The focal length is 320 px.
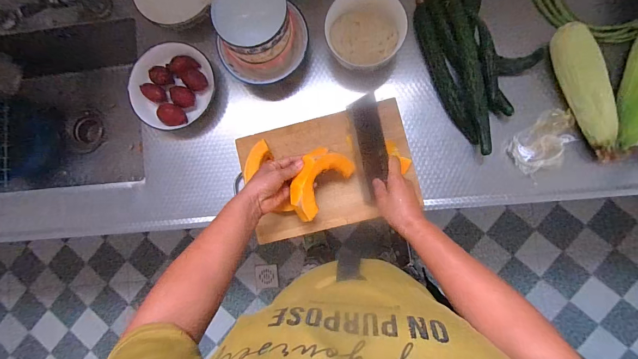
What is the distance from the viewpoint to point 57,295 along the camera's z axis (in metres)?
1.560

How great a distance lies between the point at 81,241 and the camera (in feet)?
4.957

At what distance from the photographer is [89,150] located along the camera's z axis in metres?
0.921

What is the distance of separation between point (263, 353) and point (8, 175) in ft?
3.135

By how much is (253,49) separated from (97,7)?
421 millimetres

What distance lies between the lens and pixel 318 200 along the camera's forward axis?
24.62 inches

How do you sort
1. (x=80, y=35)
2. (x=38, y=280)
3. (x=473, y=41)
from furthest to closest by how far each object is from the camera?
1. (x=38, y=280)
2. (x=80, y=35)
3. (x=473, y=41)

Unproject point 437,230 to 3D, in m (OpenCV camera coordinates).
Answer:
(0.173, 0.074, 0.457)

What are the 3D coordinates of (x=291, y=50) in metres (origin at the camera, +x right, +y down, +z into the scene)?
(-0.055, -0.256, 0.625)

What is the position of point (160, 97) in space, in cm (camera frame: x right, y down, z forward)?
(-33.4, -17.4, 66.6)

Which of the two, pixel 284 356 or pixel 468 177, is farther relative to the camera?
pixel 468 177

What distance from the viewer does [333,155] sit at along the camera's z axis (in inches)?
21.70

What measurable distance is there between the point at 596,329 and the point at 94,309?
2231 millimetres

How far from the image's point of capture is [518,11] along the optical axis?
0.629 meters

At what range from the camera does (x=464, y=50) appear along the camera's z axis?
1.902 ft

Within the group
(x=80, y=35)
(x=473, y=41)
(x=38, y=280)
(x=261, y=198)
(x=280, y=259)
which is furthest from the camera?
(x=38, y=280)

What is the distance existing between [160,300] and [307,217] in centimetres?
25.6

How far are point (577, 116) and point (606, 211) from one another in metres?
1.025

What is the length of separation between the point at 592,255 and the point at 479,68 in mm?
1195

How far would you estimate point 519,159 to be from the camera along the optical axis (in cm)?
59.4

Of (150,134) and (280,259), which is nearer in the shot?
(150,134)

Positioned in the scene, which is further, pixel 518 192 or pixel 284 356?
pixel 518 192

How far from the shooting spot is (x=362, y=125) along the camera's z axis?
55.7 cm
